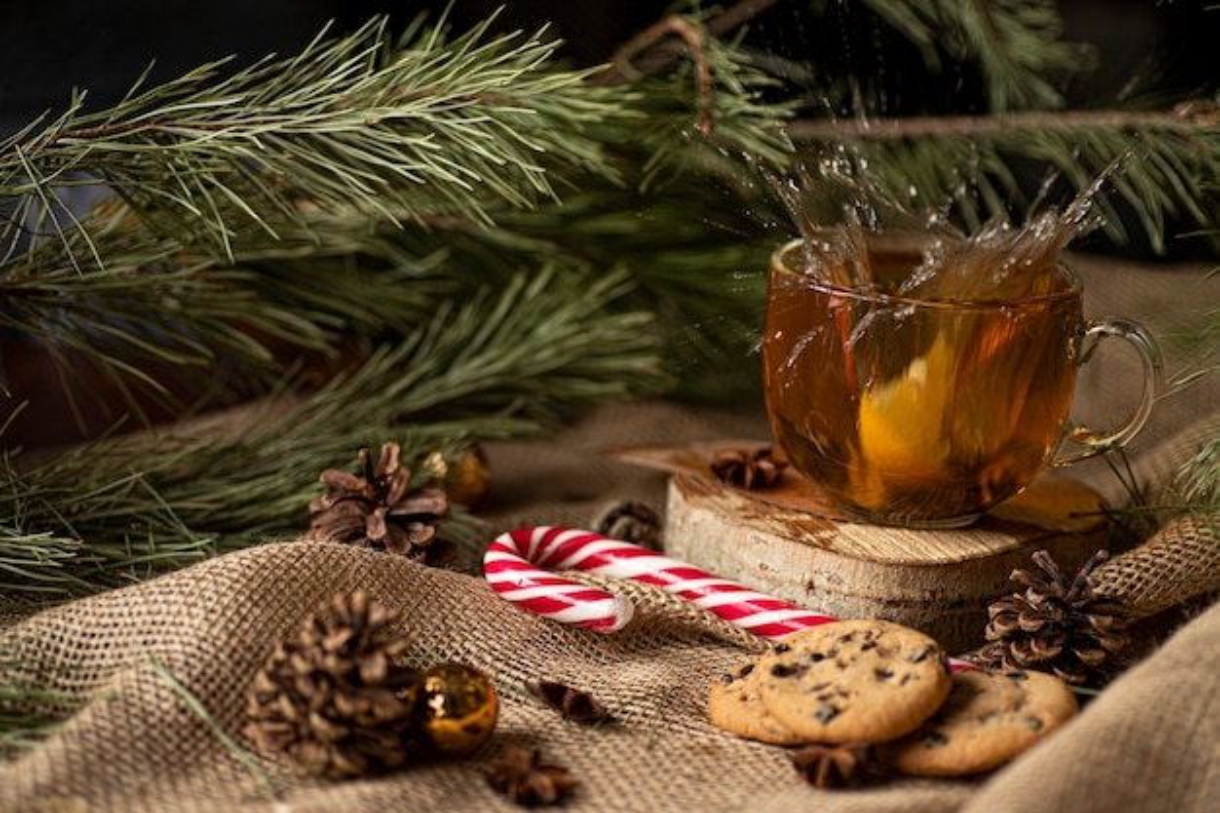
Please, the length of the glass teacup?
Approximately 11.5 centimetres.
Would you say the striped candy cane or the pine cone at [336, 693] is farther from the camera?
The striped candy cane.
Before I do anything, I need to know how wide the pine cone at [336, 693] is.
Approximately 4.1 centimetres.
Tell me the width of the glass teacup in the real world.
Approximately 8.2 centimetres.
